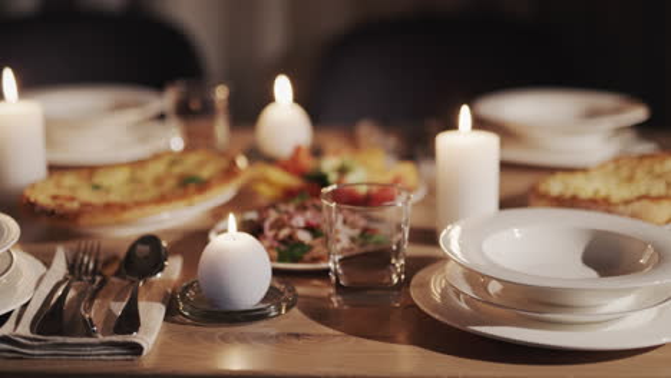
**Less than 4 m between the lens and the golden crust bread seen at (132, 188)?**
yes

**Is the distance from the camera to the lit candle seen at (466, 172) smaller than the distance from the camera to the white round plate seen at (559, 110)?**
yes

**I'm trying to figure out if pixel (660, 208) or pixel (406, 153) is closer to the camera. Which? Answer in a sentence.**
For pixel (660, 208) versus pixel (406, 153), closer to the camera is pixel (660, 208).

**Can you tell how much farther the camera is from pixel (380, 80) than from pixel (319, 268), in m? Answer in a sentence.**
The difference in camera distance, pixel (380, 80) minus pixel (319, 268), is 1.14 m.

